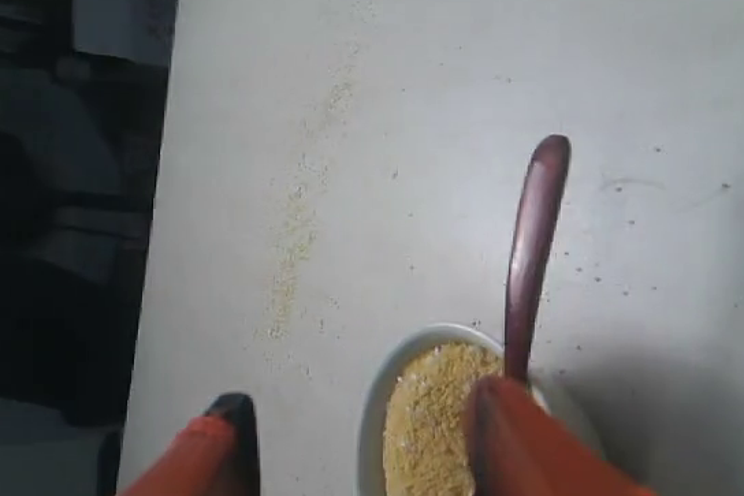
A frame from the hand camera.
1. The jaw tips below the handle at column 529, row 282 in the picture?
Yes.
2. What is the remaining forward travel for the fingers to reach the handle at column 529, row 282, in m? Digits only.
0.101
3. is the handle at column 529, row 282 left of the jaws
No.
